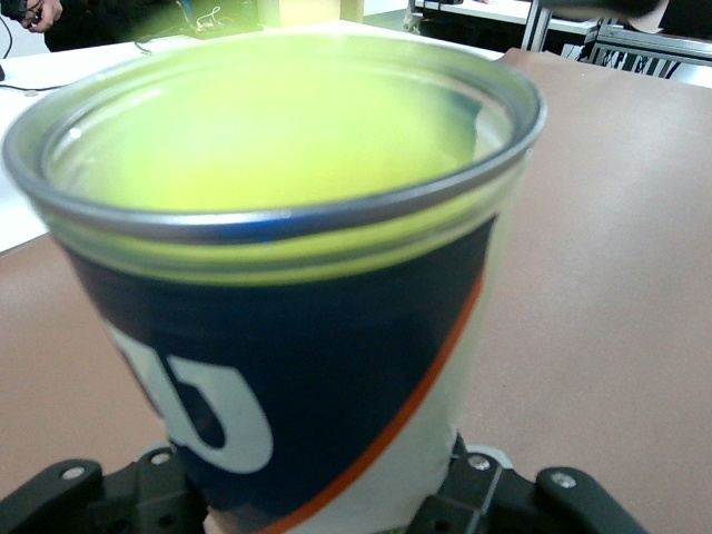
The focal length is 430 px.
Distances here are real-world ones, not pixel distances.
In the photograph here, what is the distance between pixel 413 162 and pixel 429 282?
7.0 cm

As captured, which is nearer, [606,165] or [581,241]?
[581,241]

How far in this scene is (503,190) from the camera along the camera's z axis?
6.6 centimetres

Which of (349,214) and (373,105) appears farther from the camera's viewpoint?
(373,105)

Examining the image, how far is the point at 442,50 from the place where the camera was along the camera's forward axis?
109 mm

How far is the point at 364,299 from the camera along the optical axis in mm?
61

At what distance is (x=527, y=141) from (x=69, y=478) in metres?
0.124

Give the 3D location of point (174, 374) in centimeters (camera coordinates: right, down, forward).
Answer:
(-2.9, 1.6, 6.8)

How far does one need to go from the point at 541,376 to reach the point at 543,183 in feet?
0.974

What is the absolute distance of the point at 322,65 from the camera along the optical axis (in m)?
0.127

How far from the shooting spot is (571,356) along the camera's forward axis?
0.989ft

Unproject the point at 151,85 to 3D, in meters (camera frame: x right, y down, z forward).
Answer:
(-0.054, -0.048, 0.111)

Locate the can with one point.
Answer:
[334,367]

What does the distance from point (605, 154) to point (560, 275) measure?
0.313 metres

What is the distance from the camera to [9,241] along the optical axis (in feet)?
1.224

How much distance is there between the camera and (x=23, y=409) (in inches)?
9.79

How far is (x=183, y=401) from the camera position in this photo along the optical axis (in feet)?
0.235
